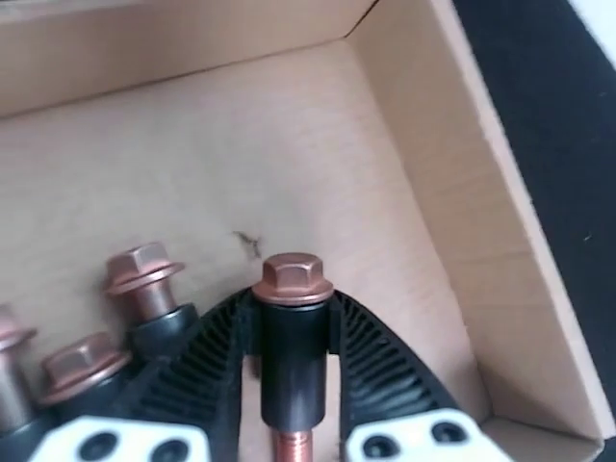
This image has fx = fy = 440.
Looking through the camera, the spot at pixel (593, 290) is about 20.5 centimetres away.
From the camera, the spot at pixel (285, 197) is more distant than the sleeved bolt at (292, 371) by 4.0 centimetres.
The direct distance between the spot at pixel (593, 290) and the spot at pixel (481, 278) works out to 8.1 centimetres.
